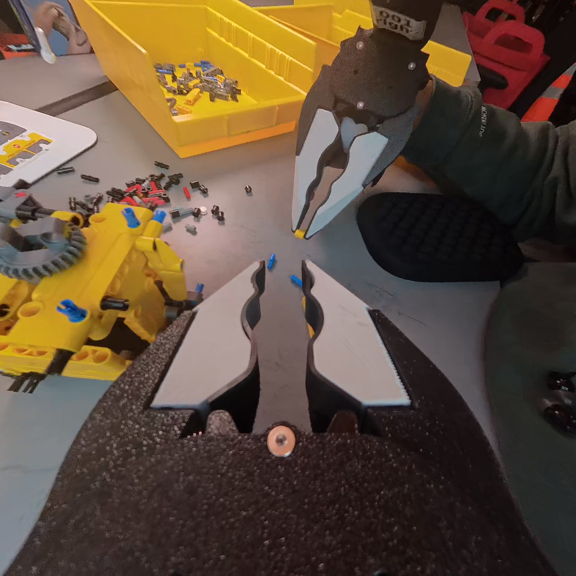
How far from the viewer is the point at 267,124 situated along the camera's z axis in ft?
1.054

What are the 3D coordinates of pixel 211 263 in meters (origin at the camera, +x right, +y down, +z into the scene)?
(-0.071, -0.023, 0.227)

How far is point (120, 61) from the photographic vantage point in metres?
0.284

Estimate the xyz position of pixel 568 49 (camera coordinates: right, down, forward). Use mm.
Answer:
(877, -747, 756)

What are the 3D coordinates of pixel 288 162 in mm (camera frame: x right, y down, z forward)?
(1, -175, 336)

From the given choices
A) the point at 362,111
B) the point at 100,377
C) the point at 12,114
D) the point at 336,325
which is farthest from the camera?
the point at 12,114

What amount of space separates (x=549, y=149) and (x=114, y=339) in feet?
1.473

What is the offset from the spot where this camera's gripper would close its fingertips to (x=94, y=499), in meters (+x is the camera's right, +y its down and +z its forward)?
(-0.037, 0.055, -0.106)

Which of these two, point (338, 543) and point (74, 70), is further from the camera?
point (74, 70)

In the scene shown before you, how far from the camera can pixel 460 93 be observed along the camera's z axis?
0.820ft

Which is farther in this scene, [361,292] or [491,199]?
[491,199]

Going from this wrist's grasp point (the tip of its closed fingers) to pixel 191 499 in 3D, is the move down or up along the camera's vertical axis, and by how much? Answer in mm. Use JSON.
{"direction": "down", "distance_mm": 53}

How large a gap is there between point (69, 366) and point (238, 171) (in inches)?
10.77

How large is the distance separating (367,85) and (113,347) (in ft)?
0.848

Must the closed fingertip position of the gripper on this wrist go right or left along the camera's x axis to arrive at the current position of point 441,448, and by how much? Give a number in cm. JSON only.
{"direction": "right", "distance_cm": 3.5}

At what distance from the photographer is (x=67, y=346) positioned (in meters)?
0.084

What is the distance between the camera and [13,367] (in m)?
0.112

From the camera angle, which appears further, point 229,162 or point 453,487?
point 229,162

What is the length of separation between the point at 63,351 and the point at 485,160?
1.299ft

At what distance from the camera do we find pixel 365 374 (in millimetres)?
71

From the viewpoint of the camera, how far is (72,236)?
9.7 cm

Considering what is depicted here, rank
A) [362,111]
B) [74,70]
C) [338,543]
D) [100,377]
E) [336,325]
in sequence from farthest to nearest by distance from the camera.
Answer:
[74,70] > [362,111] > [100,377] > [336,325] > [338,543]

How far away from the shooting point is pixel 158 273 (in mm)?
132

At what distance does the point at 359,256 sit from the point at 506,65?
105.1 cm

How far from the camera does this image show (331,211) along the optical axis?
0.703 ft

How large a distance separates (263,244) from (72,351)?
18.5 cm

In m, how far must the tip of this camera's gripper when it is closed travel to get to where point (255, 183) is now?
0.192
